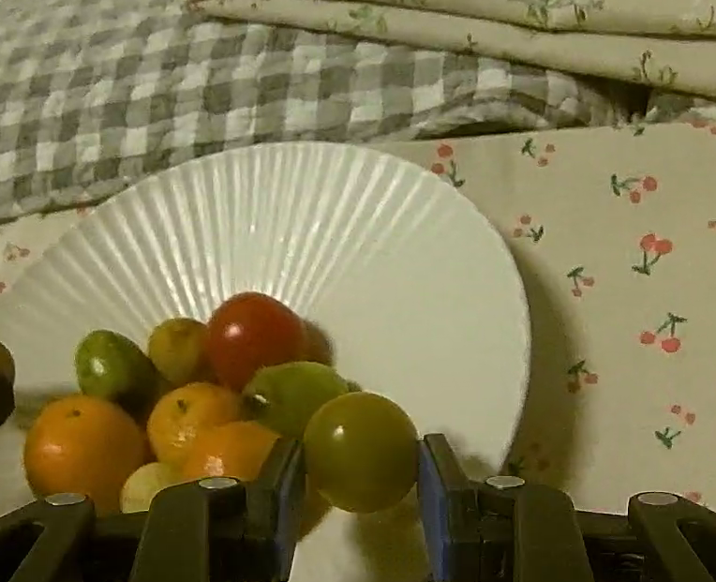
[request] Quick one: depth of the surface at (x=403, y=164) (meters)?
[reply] Approximately 0.249 m.
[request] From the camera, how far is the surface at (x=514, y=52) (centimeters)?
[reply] Maybe 28.9 cm.
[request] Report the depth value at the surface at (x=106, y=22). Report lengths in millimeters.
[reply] I'd estimate 394 mm.
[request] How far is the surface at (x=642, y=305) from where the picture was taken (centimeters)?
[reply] About 22.0 cm.
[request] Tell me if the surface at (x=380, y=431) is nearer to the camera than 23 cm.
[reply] yes
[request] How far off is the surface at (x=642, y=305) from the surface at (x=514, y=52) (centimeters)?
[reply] About 13.3 cm.
